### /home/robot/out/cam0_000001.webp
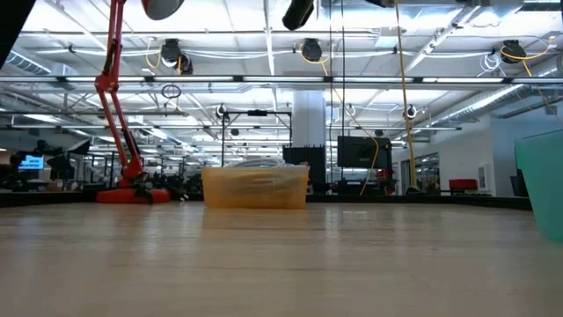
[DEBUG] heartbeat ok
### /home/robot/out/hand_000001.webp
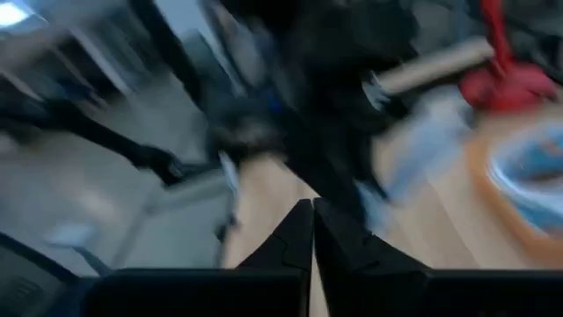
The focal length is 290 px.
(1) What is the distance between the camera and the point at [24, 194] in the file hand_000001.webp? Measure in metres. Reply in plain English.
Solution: That's 4.00m.
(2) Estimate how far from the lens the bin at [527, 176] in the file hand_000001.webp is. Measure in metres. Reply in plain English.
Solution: I'd say 0.42m.
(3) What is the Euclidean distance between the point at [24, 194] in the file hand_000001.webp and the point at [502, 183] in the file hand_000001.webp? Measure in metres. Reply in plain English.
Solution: They're about 5.38m apart.
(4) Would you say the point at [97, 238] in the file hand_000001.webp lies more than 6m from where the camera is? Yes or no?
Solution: No
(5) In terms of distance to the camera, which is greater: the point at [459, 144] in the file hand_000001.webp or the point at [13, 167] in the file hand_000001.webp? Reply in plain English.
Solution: The point at [13, 167] in the file hand_000001.webp is further away.
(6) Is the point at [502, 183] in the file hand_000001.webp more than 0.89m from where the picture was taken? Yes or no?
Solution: No
